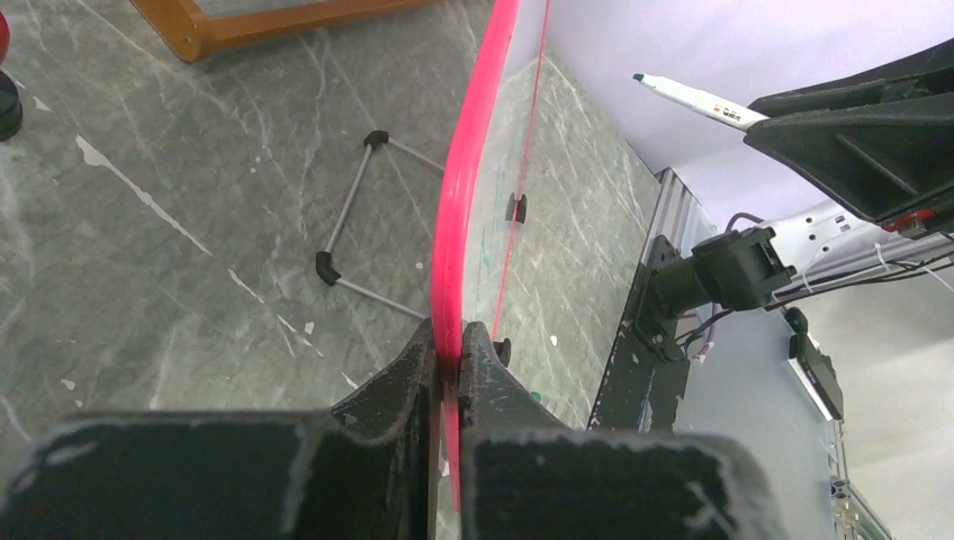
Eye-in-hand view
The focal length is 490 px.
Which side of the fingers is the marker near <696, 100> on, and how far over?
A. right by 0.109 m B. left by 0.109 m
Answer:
A.
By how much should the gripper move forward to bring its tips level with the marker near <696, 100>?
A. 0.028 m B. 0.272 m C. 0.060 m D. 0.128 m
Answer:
D.
